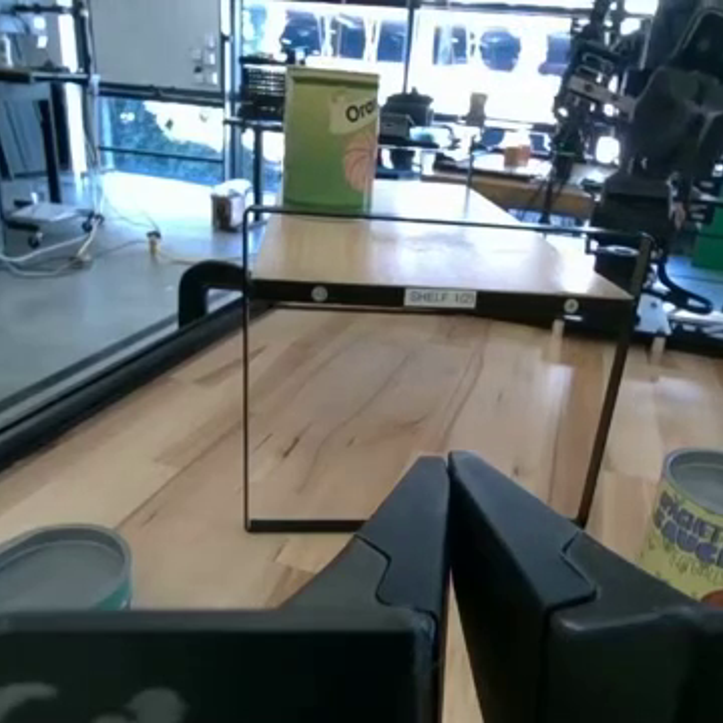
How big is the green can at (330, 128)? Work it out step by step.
True size ≈ 8.9 cm
Endpoints: (325, 209), (335, 70)
Size in pixels = √((335 − 325)² + (209 − 70)²) = 139 px
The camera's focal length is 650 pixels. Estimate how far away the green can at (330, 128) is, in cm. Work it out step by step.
Distance = focal length × true size ÷ size in pixels = 650 × 8.9 ÷ 139 = 41.6 cm
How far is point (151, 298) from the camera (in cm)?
332.2
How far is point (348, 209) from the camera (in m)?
0.46
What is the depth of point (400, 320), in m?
0.72
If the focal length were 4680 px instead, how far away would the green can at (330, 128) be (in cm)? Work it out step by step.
Distance = focal length × true size ÷ size in pixels = 4680 × 8.9 ÷ 139 = 299.7 cm
